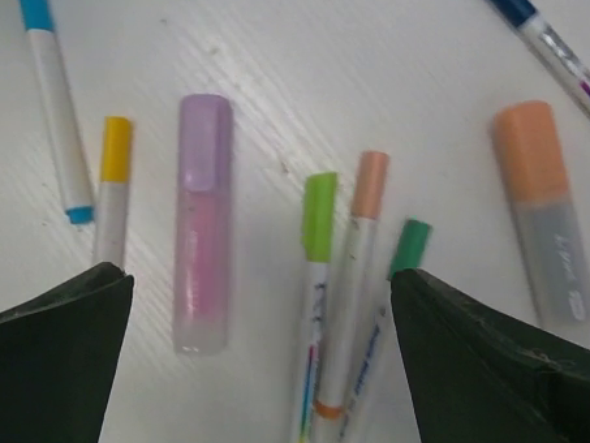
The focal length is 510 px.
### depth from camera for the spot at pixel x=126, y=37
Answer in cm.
24 cm

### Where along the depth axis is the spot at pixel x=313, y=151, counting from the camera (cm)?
24 cm

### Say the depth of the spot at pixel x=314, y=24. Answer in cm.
24 cm

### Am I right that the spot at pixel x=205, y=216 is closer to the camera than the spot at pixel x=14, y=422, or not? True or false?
false

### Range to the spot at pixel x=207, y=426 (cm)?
24 cm

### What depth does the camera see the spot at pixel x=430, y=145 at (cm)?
24 cm

